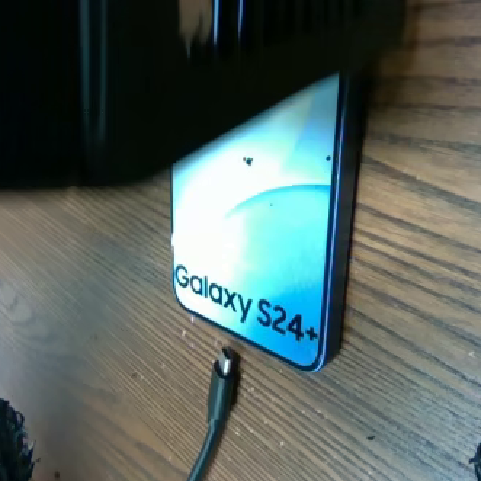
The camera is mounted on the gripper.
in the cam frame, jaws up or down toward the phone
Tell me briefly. Move up in the image.
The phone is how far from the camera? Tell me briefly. I'd say 0.144 m.
